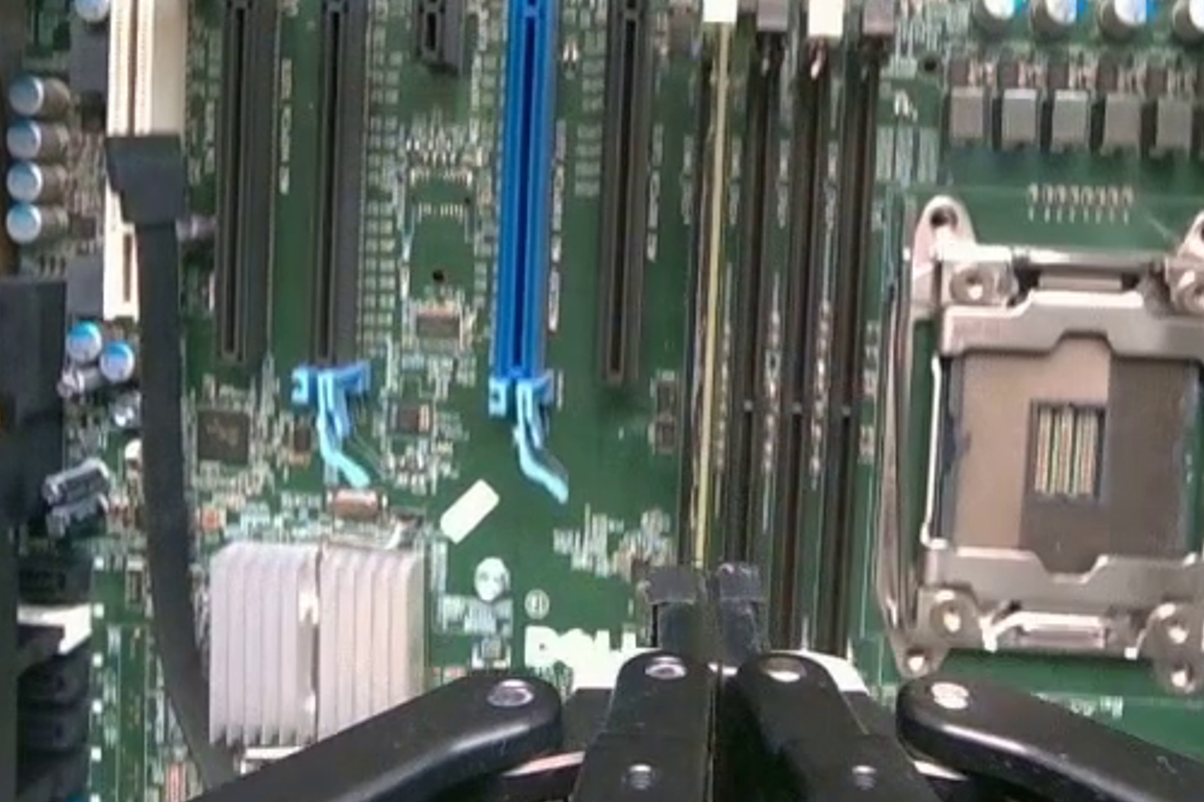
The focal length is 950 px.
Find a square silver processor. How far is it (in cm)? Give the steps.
Position in the image: (1082, 531)
Opposite edges: (1066, 654), (1081, 252)
Span in the image = sqrt((1081 - 1066)^2 + (654 - 252)^2) = 402 px
Physical span ≈ 8.4 cm
Depth = focal length * physical span / span in the image = 950 * 8.4 / 402 = 19.9 cm
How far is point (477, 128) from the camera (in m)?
0.204
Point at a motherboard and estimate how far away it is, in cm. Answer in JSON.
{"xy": [738, 157], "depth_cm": 20.0}
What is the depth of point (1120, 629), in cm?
19.6
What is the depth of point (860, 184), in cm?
19.8
